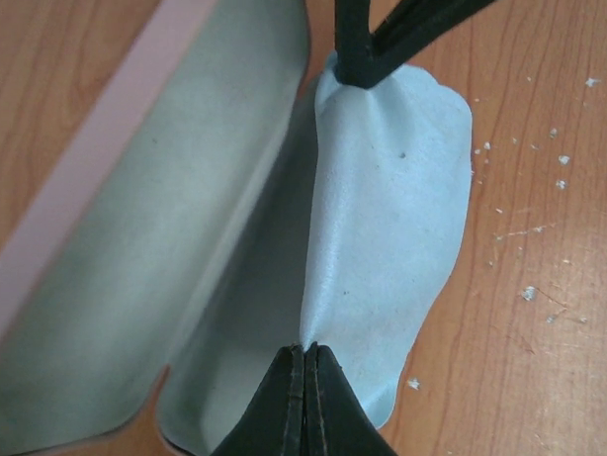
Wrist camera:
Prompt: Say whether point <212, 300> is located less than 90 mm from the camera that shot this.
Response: no

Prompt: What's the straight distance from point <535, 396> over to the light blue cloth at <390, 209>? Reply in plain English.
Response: About 91 mm.

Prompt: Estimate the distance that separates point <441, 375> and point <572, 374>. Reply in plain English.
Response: About 50 mm apart.

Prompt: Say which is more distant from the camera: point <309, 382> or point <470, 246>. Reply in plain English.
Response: Point <470, 246> is the more distant one.

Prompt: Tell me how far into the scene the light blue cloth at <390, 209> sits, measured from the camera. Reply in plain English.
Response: Approximately 131 mm.

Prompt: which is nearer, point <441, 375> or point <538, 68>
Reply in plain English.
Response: Closer: point <441, 375>

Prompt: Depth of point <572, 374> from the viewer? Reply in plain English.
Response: Somewhere near 147 mm.

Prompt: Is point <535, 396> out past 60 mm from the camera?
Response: yes

